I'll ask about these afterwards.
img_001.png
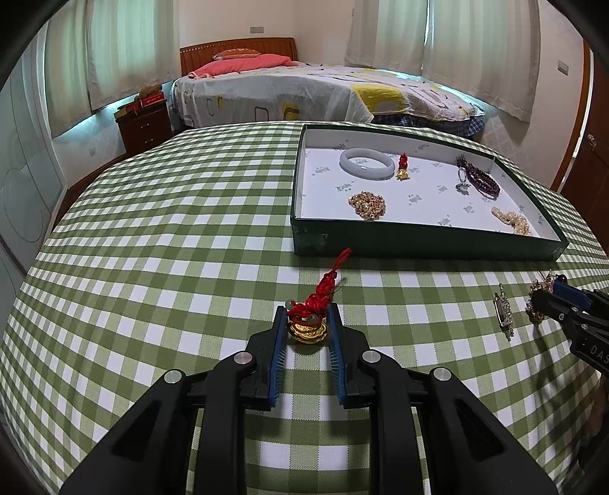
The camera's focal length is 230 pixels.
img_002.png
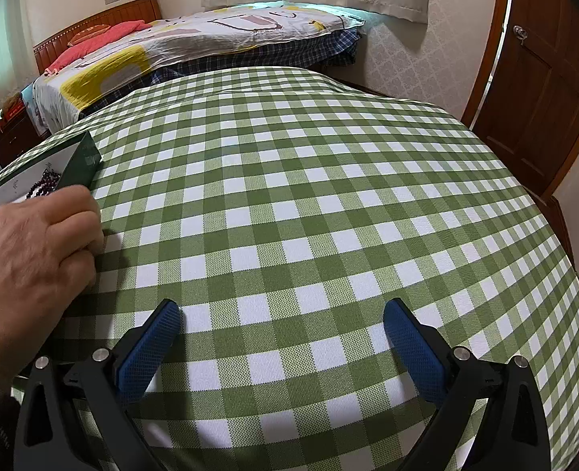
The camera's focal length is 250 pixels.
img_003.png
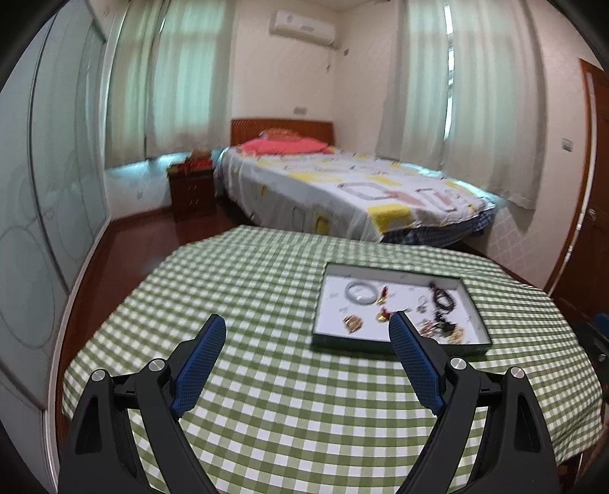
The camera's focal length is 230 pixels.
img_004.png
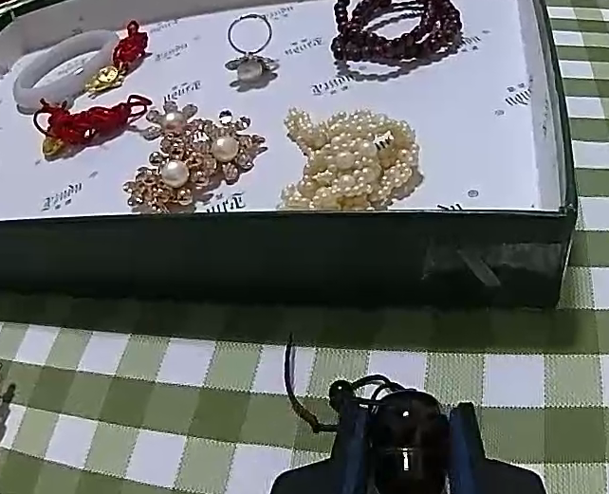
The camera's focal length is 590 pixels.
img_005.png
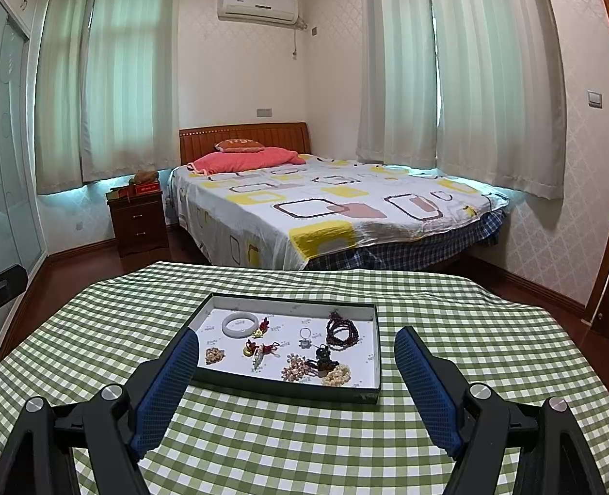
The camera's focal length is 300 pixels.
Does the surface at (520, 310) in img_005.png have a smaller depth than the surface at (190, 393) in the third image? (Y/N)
N.
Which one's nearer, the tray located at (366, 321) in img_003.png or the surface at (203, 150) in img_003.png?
tray located at (366, 321) in img_003.png
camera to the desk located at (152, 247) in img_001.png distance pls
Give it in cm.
18
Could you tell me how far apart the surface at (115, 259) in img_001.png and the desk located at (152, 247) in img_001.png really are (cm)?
5
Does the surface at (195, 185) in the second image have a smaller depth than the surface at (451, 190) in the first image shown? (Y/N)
Y.
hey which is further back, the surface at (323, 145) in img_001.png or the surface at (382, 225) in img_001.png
surface at (323, 145) in img_001.png
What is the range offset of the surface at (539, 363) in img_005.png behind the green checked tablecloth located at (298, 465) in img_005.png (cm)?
10
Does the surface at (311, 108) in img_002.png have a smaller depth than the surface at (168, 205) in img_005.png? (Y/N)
Y.
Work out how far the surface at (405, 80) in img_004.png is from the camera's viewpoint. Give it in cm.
23
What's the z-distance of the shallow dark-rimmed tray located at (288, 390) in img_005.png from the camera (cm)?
38
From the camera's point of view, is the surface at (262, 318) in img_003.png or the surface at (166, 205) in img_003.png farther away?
surface at (166, 205) in img_003.png
